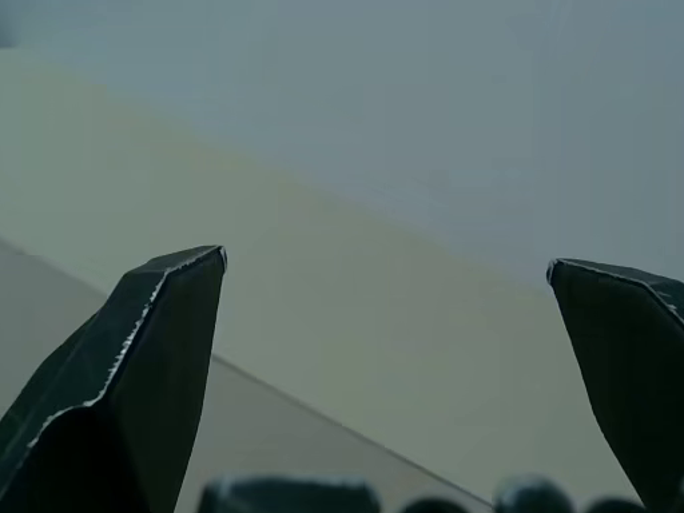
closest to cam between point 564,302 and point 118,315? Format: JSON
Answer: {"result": "point 118,315"}
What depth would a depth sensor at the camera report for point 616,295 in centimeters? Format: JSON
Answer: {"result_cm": 8}
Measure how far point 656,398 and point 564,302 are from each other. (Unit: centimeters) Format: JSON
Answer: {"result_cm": 3}
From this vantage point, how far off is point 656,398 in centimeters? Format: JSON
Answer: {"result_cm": 7}
